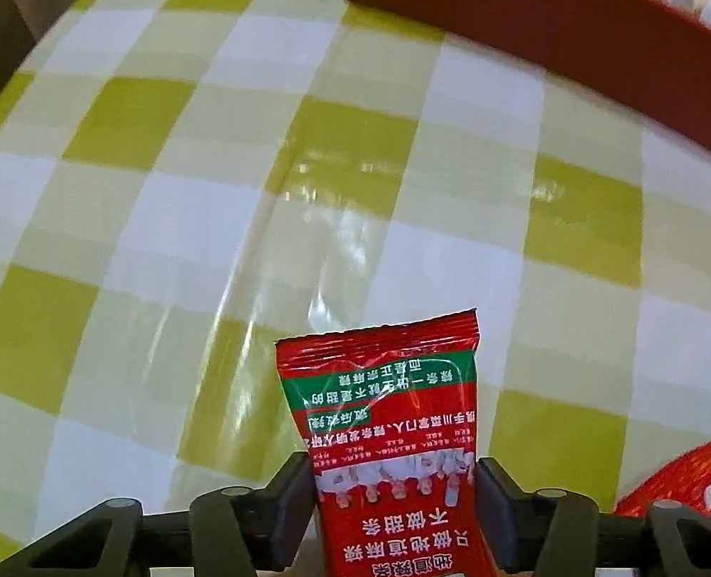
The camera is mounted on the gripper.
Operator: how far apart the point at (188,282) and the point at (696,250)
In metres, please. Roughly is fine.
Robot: About 0.23 metres.
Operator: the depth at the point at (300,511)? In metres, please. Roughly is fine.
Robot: About 0.12 metres.
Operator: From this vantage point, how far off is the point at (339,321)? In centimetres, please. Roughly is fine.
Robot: About 20 centimetres.
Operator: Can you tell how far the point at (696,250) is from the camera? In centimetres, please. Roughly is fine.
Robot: About 22 centimetres.
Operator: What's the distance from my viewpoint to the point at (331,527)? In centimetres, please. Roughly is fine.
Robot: About 14 centimetres.
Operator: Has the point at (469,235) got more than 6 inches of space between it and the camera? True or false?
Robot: True.
